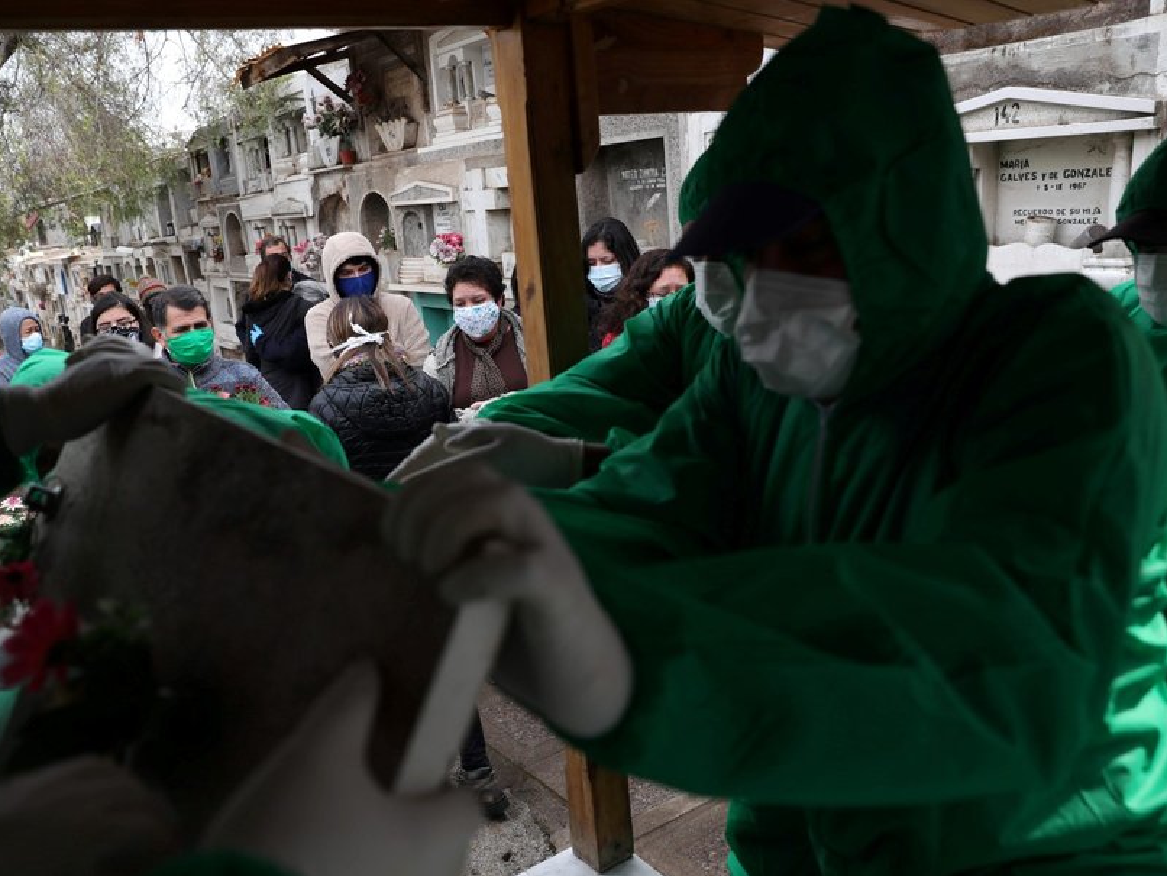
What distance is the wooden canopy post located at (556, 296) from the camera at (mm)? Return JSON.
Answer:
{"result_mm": 2068}
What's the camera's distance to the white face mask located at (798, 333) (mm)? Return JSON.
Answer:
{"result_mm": 1348}
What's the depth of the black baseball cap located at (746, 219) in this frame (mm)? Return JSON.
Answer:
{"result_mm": 1289}
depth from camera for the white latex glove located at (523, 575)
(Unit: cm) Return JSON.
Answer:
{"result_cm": 103.1}
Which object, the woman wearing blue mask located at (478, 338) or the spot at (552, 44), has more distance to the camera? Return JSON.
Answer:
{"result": "woman wearing blue mask located at (478, 338)"}
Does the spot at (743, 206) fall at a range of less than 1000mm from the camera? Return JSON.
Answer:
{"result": false}
